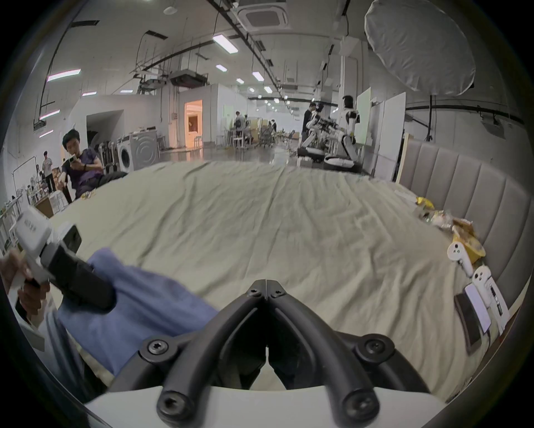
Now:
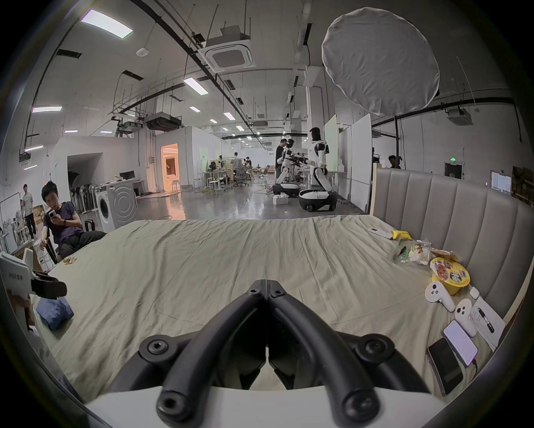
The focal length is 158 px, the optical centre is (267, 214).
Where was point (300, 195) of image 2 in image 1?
[326, 160]
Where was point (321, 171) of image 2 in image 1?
[349, 139]
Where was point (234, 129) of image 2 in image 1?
[262, 90]
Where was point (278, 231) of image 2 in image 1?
[309, 175]
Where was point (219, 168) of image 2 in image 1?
[243, 127]
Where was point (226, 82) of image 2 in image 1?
[257, 43]
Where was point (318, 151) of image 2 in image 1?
[349, 119]
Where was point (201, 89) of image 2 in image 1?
[231, 47]
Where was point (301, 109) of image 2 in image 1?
[334, 77]
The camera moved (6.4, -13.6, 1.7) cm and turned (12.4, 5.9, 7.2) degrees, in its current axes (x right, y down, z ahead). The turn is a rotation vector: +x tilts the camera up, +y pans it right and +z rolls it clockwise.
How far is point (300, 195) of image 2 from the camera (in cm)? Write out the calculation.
Match in image 1: (326, 160)
Lens distortion: too large to triangulate
Depth by eye ~ 295.3 cm
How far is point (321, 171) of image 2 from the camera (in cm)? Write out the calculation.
Match in image 1: (349, 139)
Lens distortion: too large to triangulate
Depth by eye ~ 270.2 cm
